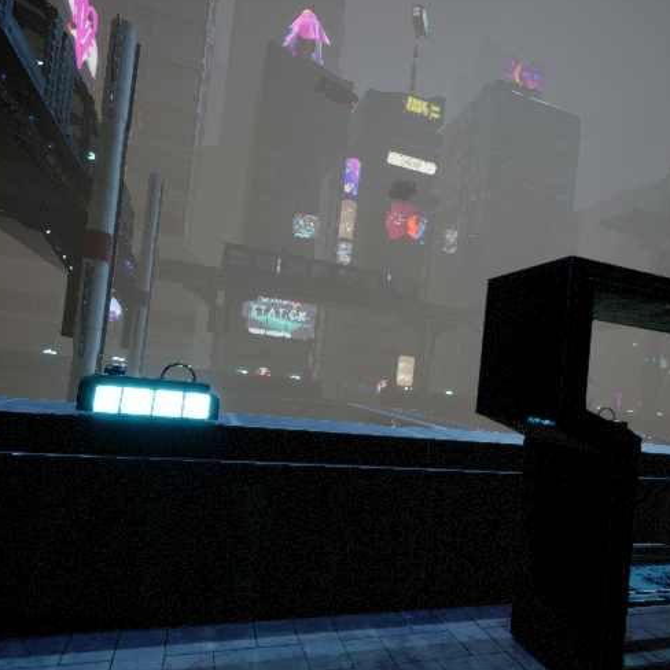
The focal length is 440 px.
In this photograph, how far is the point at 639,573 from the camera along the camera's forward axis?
454cm

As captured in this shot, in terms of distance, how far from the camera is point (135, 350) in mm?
29495

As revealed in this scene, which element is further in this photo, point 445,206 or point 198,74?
point 445,206

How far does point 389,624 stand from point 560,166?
84184 mm

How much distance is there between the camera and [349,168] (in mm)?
67172

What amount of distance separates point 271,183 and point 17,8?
43.9 meters

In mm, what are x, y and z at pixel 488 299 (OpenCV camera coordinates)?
(1621, -355, 4676)

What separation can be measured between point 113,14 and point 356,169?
3603cm

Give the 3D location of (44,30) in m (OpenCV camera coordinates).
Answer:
(-9.09, -9.45, 14.51)

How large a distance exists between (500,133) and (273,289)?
151 feet

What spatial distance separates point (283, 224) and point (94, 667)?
59349 millimetres

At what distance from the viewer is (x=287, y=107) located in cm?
6076

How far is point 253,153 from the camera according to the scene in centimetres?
6296

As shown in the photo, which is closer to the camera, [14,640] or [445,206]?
[14,640]

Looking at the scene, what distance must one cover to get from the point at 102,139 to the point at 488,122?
219ft

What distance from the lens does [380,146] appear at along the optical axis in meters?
63.6

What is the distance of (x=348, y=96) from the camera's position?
4662 cm

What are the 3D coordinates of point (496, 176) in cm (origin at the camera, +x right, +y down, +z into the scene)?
(2443, -2371, 6823)

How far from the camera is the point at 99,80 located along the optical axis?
5733 cm

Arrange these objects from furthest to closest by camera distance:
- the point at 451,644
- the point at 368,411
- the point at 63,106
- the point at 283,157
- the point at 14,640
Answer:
the point at 283,157, the point at 368,411, the point at 63,106, the point at 451,644, the point at 14,640

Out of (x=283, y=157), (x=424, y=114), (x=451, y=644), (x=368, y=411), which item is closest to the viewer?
(x=451, y=644)

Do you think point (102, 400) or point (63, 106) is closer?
point (102, 400)

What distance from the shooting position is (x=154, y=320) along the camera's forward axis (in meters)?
57.4
